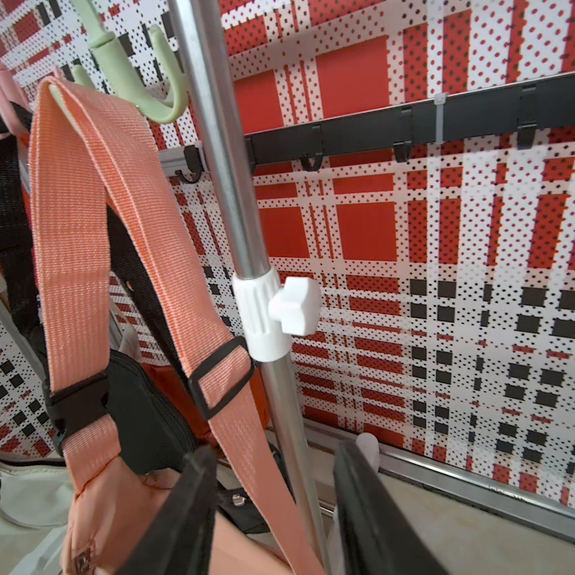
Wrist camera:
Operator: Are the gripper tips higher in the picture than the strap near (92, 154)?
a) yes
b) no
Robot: b) no
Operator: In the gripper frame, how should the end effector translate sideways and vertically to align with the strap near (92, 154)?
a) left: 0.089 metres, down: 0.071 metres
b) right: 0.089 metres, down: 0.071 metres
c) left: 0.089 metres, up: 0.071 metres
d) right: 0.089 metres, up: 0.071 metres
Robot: c) left: 0.089 metres, up: 0.071 metres
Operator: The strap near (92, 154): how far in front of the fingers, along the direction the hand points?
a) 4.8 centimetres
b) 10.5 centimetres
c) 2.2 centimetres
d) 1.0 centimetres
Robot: b) 10.5 centimetres
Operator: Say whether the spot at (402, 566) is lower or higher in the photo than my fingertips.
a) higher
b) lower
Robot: b) lower
